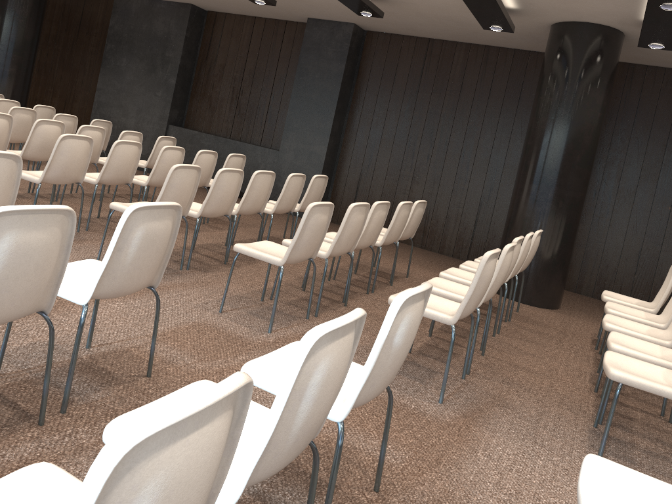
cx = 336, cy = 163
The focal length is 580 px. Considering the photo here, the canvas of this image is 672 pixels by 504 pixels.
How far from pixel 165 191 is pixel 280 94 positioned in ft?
18.7

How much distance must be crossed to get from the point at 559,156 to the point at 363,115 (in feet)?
11.8

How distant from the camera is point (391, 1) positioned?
23.5 feet

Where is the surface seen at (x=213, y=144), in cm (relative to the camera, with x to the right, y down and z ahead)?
(-212, -32, 997)

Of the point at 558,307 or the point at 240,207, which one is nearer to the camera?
the point at 240,207

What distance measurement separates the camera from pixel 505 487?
252 cm

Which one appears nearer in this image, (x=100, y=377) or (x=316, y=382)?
(x=316, y=382)

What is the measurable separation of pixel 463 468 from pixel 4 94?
10.6 metres

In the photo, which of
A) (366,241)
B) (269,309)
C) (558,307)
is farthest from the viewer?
(558,307)

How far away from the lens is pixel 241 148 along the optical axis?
972 centimetres

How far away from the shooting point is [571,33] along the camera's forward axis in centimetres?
631

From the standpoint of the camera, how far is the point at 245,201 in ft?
17.8

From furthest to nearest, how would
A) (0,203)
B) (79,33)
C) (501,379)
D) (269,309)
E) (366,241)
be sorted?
(79,33), (366,241), (269,309), (501,379), (0,203)

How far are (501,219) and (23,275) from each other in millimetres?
7139

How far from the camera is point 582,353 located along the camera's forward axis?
4899mm

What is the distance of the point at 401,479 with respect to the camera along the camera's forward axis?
2.41 metres

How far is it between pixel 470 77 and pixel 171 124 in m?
5.41

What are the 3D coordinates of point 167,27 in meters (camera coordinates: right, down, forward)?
(-3.09, -2.47, 10.51)

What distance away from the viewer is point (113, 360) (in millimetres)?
2904

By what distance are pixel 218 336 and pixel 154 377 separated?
71 centimetres

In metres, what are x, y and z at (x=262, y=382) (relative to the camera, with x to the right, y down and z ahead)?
(-0.25, 0.76, 1.99)

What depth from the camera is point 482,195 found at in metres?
8.34

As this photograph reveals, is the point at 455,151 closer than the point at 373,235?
No
